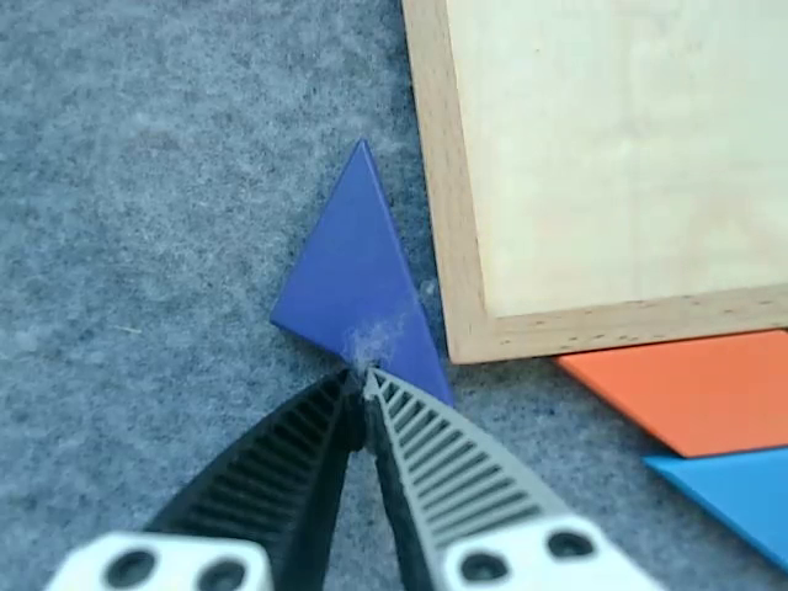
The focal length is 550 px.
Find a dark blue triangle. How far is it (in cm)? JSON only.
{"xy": [358, 277], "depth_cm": 12.1}
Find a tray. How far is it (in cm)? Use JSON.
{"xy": [431, 185], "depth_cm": 12.6}
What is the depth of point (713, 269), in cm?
12.2
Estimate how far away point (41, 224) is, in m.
0.136
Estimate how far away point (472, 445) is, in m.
0.096
